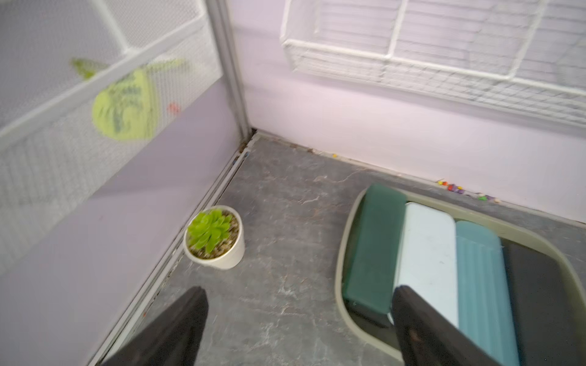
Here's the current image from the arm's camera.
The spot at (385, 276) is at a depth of 32.1 cm.
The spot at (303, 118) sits 52.1 cm from the camera.
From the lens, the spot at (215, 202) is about 47.8 cm away.
